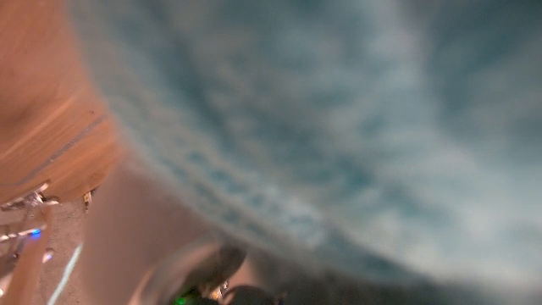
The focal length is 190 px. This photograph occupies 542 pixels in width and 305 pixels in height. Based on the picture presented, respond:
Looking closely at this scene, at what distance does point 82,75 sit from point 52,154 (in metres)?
0.333

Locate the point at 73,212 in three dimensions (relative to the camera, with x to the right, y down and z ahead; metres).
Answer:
(-0.878, 0.227, 0.854)

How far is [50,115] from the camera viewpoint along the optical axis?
0.424 metres

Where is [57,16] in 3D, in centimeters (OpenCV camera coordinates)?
(-31.1, -19.2, 27.9)

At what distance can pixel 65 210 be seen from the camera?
84.0cm

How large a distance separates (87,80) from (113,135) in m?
0.246

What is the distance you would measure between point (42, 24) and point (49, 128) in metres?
0.286

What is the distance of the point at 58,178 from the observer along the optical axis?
2.179 ft

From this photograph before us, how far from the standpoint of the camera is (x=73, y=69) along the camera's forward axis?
14.08 inches

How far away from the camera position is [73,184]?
2.451 feet

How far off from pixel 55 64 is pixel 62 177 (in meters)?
0.528

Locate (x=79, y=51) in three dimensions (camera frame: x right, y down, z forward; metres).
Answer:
(-0.331, -0.173, 0.333)

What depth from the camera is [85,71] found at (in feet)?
1.214

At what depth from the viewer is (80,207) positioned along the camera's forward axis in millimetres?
876

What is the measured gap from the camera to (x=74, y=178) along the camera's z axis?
709 millimetres

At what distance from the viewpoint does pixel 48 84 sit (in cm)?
36.2
